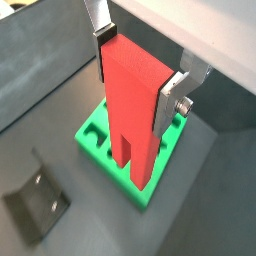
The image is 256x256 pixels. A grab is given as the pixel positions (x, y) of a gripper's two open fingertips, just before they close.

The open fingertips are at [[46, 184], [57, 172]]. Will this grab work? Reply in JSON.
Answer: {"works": true}

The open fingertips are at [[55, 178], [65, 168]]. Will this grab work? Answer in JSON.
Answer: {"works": false, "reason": "finger_hits_object"}

